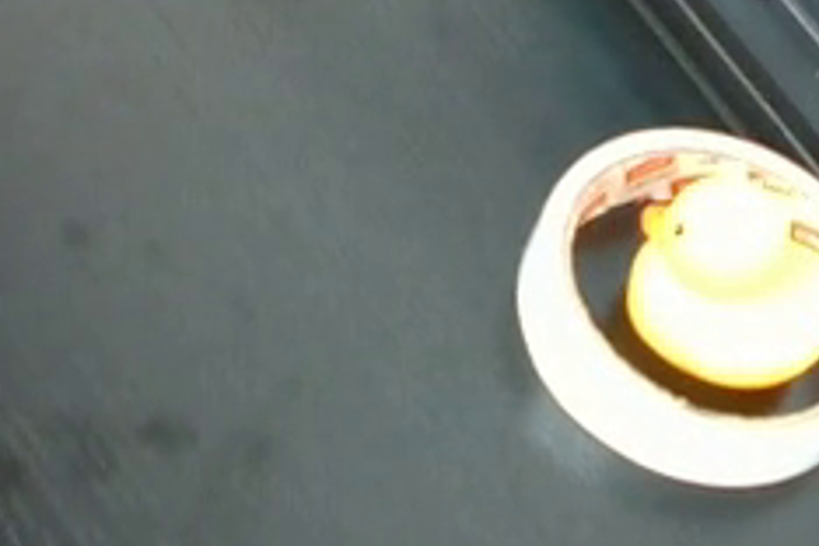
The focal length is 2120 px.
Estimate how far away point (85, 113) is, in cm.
49.5
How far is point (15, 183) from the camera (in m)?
0.480
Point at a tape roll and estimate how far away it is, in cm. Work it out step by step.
Location: (656, 428)
Edges: (634, 459), (784, 159)
Size in the image = sqrt((784 - 634)**2 + (459 - 159)**2) = 335 px
Actual size ~ 8.1 cm
Distance from the camera = focal length * actual size / size in the image = 2120 * 8.1 / 335 = 51.3 cm
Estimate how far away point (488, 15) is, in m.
0.550
